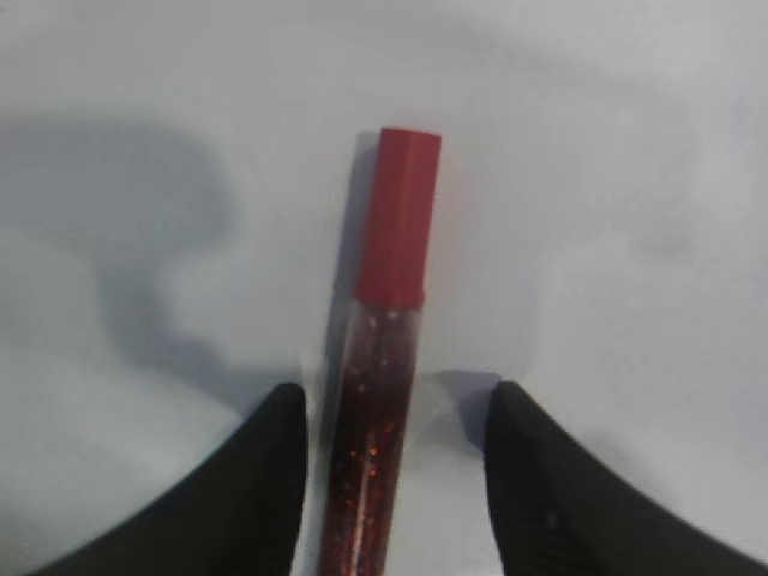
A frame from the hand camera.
What translation, sideways and vertical only, points the jaws at the red glitter glue tube?

left by 0.1 in; up by 0.6 in

Looking at this photo, what's the depth of the red glitter glue tube?
[A] 6.6 in
[B] 4.5 in

[B]

